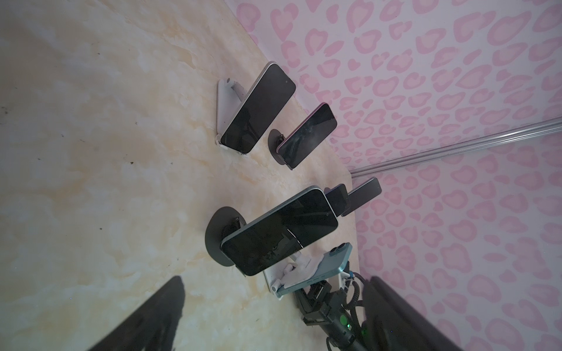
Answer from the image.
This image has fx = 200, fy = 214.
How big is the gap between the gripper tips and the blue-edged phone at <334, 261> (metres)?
0.247 m
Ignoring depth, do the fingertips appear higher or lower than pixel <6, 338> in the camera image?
higher
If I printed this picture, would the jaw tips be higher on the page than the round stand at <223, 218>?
no
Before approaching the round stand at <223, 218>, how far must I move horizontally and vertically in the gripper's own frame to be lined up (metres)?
0.077 m left; 0.112 m down
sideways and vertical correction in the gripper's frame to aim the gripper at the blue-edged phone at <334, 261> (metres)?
0.099 m right; 0.163 m down
